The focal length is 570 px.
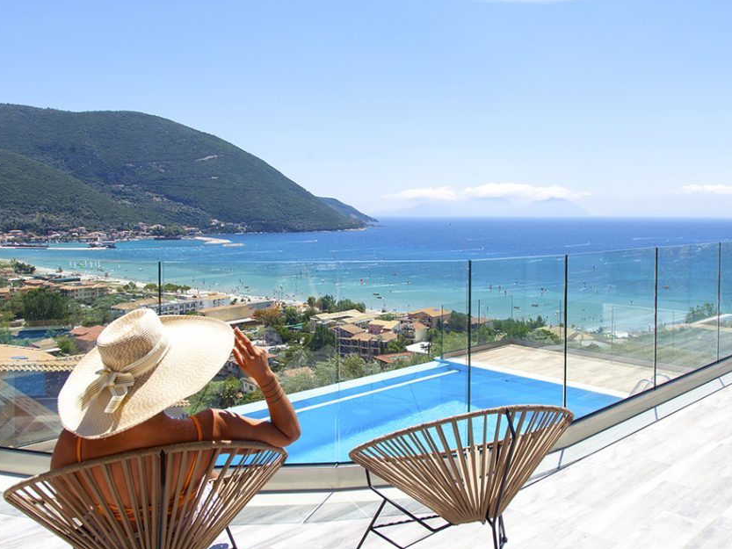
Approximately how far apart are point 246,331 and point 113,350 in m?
1.63

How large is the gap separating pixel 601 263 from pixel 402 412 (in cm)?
220

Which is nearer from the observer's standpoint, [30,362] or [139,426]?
[139,426]

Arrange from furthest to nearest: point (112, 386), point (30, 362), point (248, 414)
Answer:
point (30, 362) → point (248, 414) → point (112, 386)

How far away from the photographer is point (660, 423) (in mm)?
4179

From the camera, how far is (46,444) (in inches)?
141

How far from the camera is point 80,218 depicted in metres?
38.0

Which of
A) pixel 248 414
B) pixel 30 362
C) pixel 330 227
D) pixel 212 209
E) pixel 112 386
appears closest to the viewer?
pixel 112 386

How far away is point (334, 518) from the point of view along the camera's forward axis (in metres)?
2.79

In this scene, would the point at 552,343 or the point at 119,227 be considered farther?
the point at 119,227

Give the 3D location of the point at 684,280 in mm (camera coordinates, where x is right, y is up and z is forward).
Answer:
(3077, -61, 5381)

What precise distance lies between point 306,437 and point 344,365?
17.8 inches

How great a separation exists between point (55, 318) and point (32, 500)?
2.45 metres

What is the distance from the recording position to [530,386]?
13.2 ft

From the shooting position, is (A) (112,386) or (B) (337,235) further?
(B) (337,235)

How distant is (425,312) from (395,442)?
1.71m

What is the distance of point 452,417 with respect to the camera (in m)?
1.83

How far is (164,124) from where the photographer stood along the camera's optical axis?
2223 inches

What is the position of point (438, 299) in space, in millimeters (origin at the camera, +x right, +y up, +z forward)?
(453, -154, 3563)

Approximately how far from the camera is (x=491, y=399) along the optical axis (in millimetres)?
3746

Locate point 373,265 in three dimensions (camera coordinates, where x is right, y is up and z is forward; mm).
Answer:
(46, 52, 3471)

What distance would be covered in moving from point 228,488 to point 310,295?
1.72 metres

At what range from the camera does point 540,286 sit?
13.7 ft
